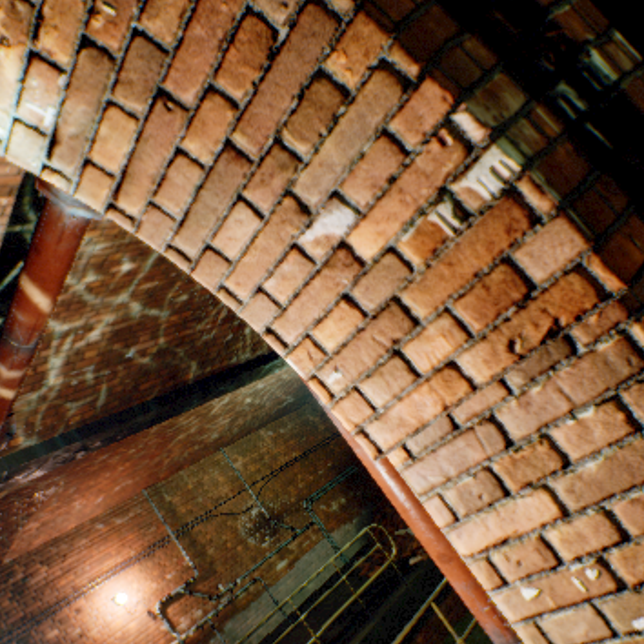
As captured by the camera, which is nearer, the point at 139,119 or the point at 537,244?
the point at 537,244

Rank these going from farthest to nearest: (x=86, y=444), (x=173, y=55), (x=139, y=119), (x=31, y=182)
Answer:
1. (x=86, y=444)
2. (x=31, y=182)
3. (x=139, y=119)
4. (x=173, y=55)

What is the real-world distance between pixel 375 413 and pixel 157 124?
0.81 meters

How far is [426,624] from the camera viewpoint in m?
10.3

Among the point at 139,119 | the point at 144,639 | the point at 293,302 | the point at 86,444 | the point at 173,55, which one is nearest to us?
the point at 173,55

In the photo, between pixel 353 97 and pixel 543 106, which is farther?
pixel 543 106

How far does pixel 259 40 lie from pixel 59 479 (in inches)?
325

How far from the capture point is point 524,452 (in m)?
1.28

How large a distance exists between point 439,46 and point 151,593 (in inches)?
422

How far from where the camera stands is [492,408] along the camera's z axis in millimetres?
1301

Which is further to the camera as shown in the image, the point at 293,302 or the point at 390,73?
the point at 293,302

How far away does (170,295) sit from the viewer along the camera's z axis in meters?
5.49

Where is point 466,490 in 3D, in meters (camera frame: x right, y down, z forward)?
(0.34, 0.41, 1.37)

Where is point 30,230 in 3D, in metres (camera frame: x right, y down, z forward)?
(-1.78, -0.54, 3.55)

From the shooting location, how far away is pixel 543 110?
134 cm

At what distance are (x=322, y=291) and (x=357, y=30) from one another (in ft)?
1.68

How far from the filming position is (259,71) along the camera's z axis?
1205 mm

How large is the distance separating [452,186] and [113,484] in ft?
33.0

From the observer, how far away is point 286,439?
46.7 ft

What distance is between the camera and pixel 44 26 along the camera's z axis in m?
1.19

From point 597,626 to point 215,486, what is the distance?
458 inches

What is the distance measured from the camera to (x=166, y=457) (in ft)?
35.5

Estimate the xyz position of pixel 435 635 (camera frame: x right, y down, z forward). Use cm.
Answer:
(213, 588, 1025)
